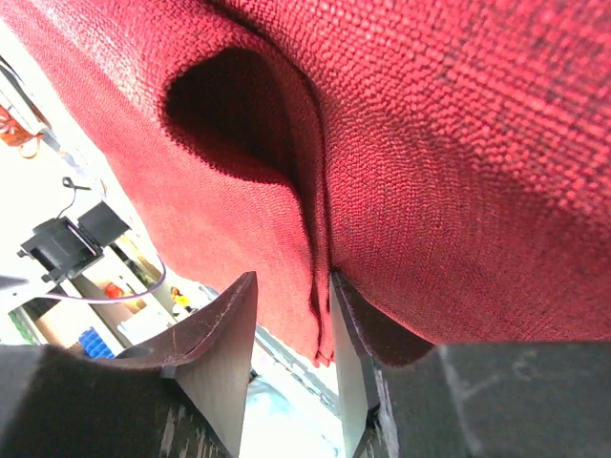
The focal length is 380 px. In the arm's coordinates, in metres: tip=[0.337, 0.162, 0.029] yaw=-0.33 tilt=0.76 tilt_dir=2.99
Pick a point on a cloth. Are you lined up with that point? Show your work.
Cloth: at (414, 147)
Spot straight below the gripper: (306, 267)
Error right in the image ≈ 0.030 m
Error up in the image ≈ 0.086 m
Image right, in the arm's axes = (cos(yaw), sin(yaw)) = (cos(-0.33), sin(-0.33)) = (0.946, -0.324)
Image up, in the arm's axes = (-sin(yaw), cos(yaw)) = (0.324, 0.946)
Move = error right × image right + error up × image up = 0.030 × (0.946, -0.324) + 0.086 × (0.324, 0.946) = (0.056, 0.072) m
New position = tip + move = (0.337, 0.162) + (0.056, 0.072) = (0.393, 0.234) m
Distance to move = √(0.056² + 0.072²) = 0.091 m
Lined up (within 0.02 m)? 0.091 ≥ 0.02, so no
